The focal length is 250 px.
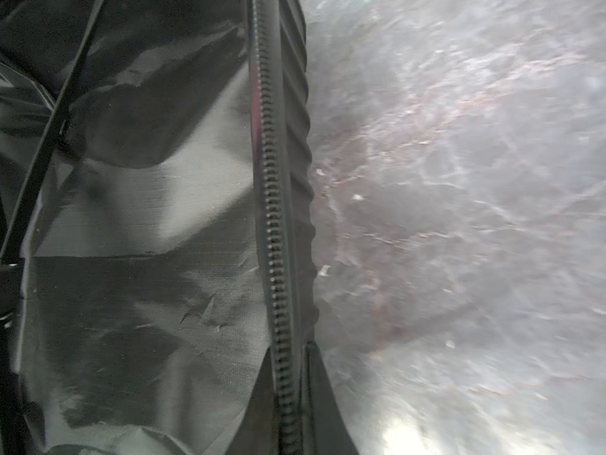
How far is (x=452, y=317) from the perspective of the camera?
0.442 ft

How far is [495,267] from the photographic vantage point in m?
0.130

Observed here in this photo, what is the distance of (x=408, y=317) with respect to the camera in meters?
0.142

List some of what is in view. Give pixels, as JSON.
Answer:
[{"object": "zipper track", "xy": [274, 237]}]

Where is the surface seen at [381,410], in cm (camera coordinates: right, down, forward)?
(4.2, 9.2, 14.2)

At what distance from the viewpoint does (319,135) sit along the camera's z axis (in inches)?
6.83

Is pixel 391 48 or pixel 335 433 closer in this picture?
pixel 335 433

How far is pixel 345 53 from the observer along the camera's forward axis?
0.174 meters

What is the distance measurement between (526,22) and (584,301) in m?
0.132

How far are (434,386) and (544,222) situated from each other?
0.297 feet

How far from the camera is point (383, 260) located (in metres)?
0.150

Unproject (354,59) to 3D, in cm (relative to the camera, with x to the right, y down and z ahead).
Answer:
(3.4, -10.5, 17.1)

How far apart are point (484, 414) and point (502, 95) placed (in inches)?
5.83

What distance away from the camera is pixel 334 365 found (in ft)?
0.505

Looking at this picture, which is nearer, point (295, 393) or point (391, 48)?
point (295, 393)

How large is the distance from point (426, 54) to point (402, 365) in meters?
0.167

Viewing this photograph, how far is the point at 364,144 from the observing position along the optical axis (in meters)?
0.162

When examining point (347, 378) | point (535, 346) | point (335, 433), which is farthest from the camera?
point (347, 378)
